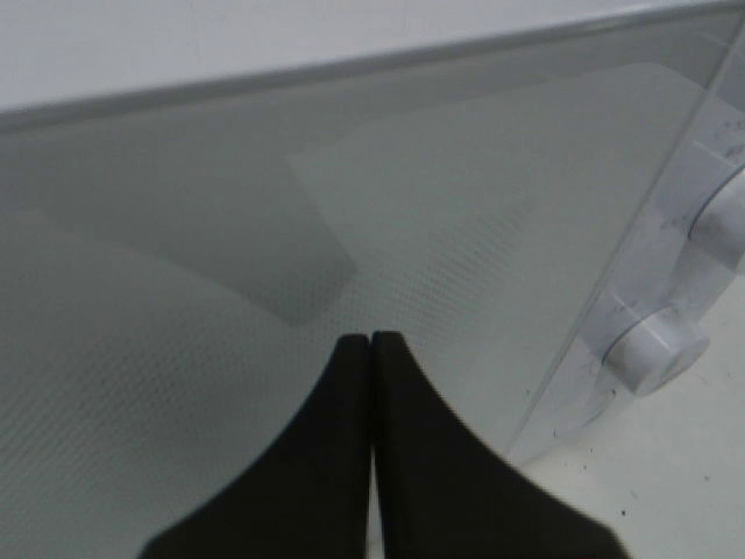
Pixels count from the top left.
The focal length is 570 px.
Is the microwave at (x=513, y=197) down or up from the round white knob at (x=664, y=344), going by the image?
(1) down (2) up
2
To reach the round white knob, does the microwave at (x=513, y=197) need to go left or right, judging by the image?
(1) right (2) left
1
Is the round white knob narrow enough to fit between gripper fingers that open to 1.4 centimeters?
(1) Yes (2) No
2
